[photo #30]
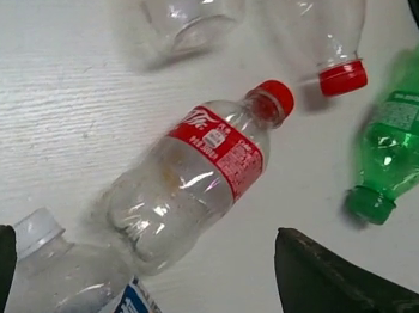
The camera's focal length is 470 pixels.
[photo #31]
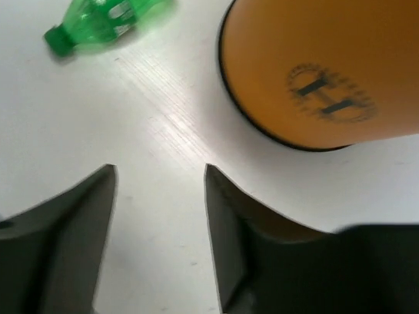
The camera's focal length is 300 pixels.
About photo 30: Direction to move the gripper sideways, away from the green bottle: left.
